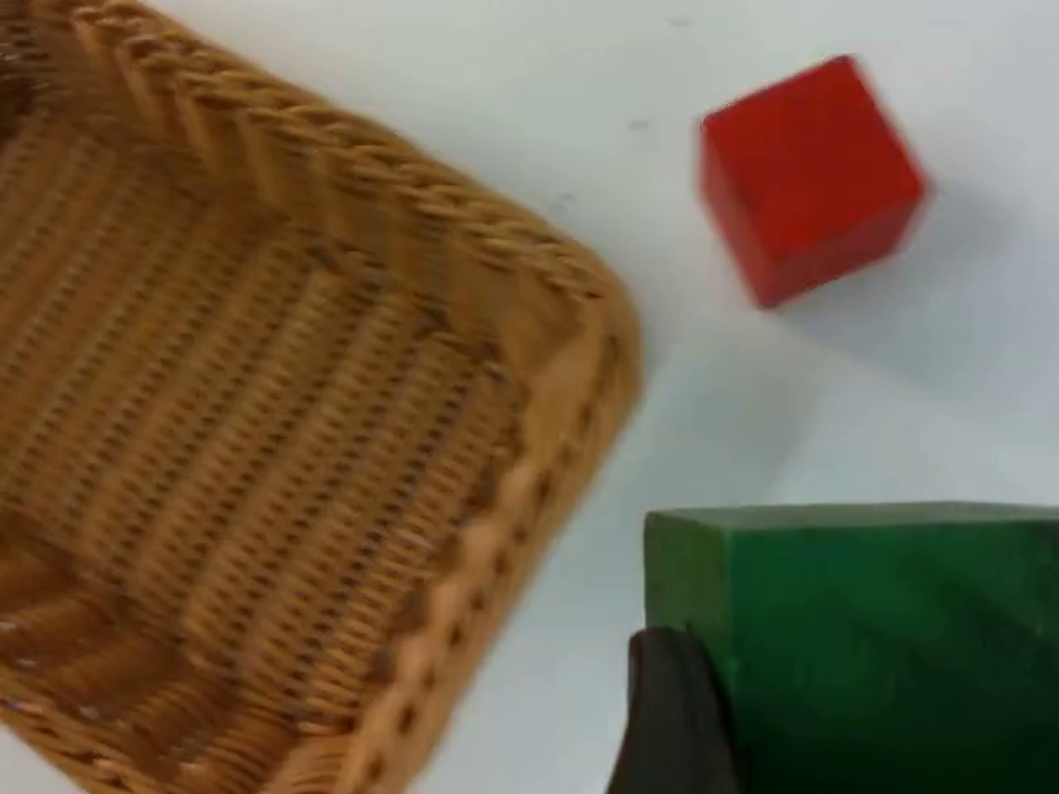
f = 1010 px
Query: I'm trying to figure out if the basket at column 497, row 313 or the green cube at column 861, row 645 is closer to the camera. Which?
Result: the green cube
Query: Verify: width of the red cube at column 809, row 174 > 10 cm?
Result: no
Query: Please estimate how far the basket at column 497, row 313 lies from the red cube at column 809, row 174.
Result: 9.9 cm
